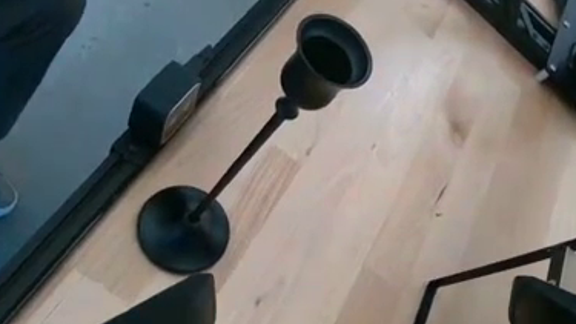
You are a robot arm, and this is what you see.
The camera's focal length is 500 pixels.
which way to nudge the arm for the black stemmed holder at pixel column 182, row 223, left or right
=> left
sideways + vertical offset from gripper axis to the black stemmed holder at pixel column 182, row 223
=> 4.5in to the left and 3.2in down
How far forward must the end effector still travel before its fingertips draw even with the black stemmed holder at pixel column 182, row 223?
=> 9.6in
